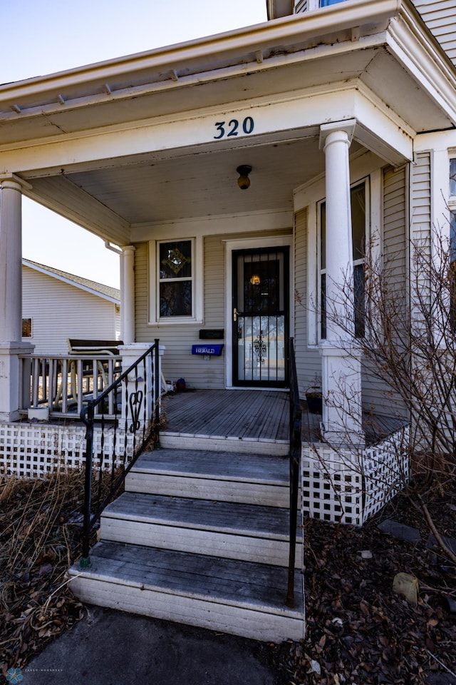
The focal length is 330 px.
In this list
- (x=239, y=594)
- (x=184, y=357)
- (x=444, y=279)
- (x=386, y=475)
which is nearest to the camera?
(x=239, y=594)

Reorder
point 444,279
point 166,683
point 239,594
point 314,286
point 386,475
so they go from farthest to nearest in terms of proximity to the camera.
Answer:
point 314,286 → point 386,475 → point 444,279 → point 239,594 → point 166,683

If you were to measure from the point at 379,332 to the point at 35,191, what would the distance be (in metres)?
4.45

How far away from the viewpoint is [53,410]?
377 cm

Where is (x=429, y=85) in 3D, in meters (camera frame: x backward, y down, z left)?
(-2.87, -2.21, -1.73)

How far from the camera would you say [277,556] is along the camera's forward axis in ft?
6.34

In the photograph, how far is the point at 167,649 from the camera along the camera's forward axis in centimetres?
161

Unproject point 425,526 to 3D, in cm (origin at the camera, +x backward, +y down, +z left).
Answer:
(-252, 139, -149)

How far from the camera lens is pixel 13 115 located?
317cm

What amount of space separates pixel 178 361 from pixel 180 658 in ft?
14.2

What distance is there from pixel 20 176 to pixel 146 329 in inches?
113

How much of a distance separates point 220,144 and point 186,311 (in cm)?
301

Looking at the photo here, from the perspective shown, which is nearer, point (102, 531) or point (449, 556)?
point (449, 556)

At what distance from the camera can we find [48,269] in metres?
14.2

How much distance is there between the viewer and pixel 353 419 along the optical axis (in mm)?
2541

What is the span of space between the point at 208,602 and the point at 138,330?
15.6ft

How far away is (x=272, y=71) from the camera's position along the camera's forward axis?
266cm

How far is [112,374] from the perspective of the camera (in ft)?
10.7

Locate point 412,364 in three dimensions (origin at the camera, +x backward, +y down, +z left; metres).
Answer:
(-3.26, 0.22, -1.81)

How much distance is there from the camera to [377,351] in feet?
8.21

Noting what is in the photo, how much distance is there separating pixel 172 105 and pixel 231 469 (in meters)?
3.18

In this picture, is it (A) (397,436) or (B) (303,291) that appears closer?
(A) (397,436)

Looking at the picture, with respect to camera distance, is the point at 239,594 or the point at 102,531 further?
the point at 102,531
